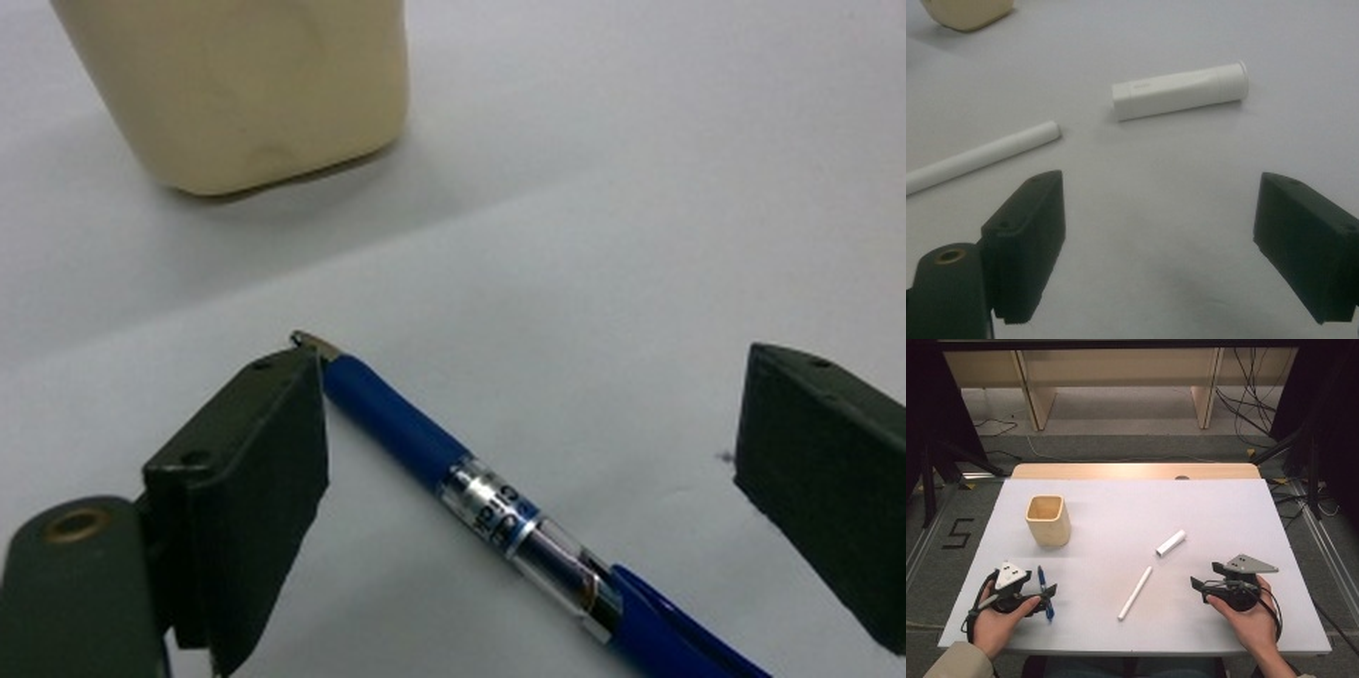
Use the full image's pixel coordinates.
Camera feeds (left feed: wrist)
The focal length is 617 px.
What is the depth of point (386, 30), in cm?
16.2
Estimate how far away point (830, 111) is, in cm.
22.6
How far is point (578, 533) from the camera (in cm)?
13.0
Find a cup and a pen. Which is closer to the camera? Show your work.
Cup: at (244, 86), depth ≈ 15.2 cm
Pen: at (508, 516), depth ≈ 12.3 cm
Comparison: 12.3 < 15.2
Closer to the camera: pen
